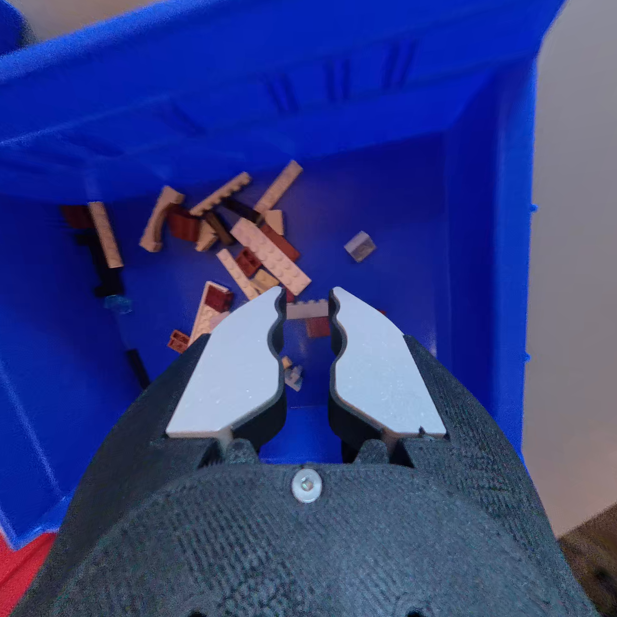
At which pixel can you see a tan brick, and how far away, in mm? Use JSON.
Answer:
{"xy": [307, 308], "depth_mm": 184}

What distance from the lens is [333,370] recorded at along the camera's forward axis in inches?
3.15

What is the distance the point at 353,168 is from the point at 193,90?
0.323 feet

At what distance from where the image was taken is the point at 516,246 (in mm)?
122

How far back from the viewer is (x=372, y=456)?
58mm

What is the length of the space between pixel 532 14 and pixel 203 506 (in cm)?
16.7

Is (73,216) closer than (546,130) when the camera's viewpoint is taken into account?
No

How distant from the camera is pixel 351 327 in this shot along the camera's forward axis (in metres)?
0.098

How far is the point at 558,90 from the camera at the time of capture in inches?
5.67

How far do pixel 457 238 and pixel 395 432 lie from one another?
0.140 metres

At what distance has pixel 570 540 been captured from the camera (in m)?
1.125

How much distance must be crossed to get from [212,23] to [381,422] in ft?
0.397

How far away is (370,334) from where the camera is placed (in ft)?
0.312

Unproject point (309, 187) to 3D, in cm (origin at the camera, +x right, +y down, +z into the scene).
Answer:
(0.1, -8.0, 17.1)

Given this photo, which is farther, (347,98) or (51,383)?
(51,383)

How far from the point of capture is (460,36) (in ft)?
0.296

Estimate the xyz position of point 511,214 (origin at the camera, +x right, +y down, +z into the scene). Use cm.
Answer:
(9.3, -4.3, 11.9)

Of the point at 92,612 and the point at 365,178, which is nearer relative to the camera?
the point at 92,612

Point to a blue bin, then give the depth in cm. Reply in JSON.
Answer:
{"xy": [484, 233], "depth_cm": 13.2}
